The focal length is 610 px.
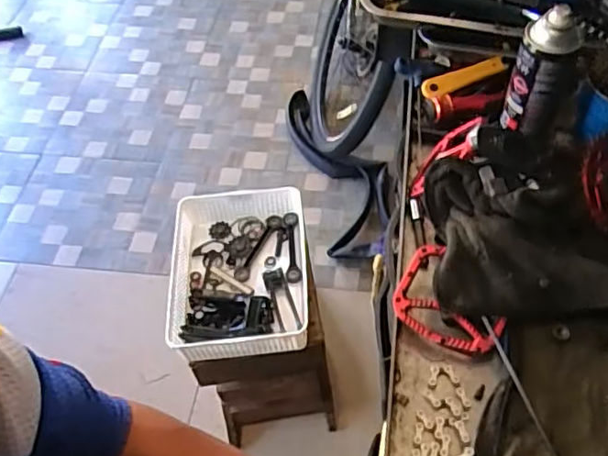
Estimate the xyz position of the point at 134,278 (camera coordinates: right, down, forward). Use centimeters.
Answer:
(-46.6, 13.9, 172.3)

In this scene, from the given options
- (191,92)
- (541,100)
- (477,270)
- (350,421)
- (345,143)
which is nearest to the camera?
(477,270)

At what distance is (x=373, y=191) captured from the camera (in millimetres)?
1855

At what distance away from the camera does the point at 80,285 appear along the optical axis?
1722 mm

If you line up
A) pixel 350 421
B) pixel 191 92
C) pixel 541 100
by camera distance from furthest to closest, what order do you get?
pixel 191 92 → pixel 350 421 → pixel 541 100

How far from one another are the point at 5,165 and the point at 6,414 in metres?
1.922

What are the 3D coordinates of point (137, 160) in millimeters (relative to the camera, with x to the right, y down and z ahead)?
(-539, -222, 2016)

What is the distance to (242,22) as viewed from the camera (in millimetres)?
2326

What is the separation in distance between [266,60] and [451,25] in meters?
1.533

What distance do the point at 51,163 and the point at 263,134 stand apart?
685mm

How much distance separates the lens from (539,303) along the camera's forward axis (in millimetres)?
597

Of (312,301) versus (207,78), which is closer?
(312,301)

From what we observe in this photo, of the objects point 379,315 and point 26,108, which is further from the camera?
point 26,108

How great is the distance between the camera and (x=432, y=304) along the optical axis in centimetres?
61.4

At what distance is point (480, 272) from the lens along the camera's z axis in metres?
0.605

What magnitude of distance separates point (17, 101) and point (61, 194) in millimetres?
480

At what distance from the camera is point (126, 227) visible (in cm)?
183.0

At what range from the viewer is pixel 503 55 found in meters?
0.800

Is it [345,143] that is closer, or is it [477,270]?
[477,270]

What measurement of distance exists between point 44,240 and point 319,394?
0.971 meters

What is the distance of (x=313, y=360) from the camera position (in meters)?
1.223

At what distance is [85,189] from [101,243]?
0.749 ft

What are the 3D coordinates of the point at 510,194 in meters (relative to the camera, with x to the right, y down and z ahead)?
(0.227, -0.036, 0.650)
